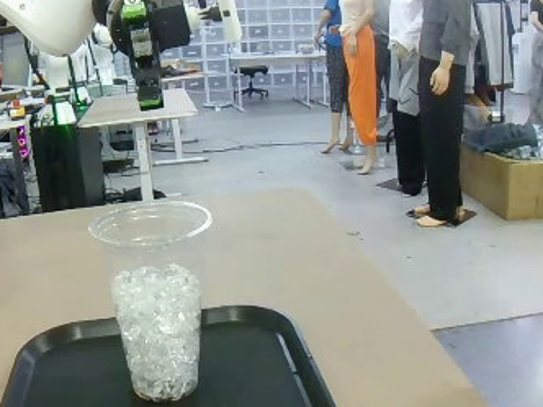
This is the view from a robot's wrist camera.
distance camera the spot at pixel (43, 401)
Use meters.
Roughly 0.44 metres.
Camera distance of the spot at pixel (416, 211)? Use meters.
3.37 metres from the camera.
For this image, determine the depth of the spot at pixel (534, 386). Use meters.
About 1.84 metres from the camera.
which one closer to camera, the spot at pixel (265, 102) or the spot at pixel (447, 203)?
The spot at pixel (447, 203) is closest.
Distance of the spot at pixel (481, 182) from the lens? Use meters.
I'd say 3.59 metres.
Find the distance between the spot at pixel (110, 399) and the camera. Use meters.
I'd estimate 0.44 metres.
